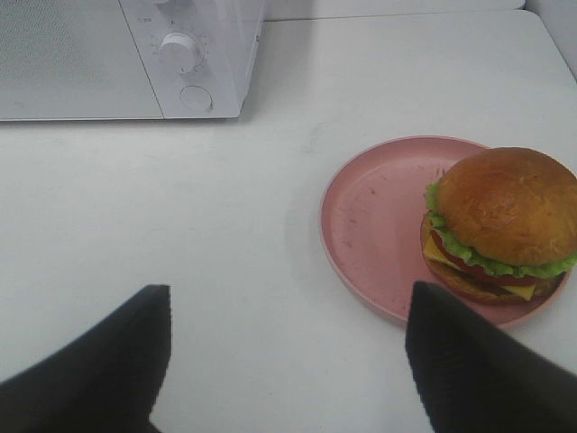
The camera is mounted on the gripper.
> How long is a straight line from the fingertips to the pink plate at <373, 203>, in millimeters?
328 millimeters
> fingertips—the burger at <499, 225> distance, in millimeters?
240 millimeters
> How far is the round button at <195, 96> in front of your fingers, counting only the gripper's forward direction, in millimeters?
406 millimeters
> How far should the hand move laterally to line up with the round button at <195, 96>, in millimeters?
Left by 94 millimeters
